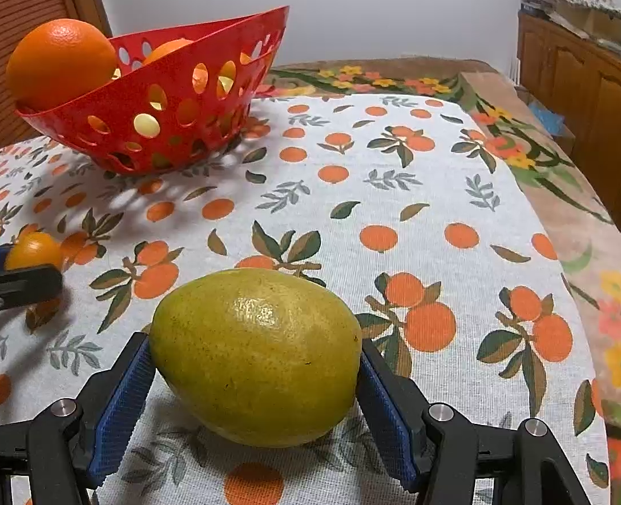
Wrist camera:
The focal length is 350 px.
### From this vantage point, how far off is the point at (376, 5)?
about 162.5 centimetres

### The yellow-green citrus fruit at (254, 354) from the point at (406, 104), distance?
about 30.8 centimetres

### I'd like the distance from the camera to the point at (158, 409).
about 12.6 centimetres

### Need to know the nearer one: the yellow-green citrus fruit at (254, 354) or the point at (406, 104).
the yellow-green citrus fruit at (254, 354)

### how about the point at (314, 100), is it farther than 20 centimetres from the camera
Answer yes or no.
yes

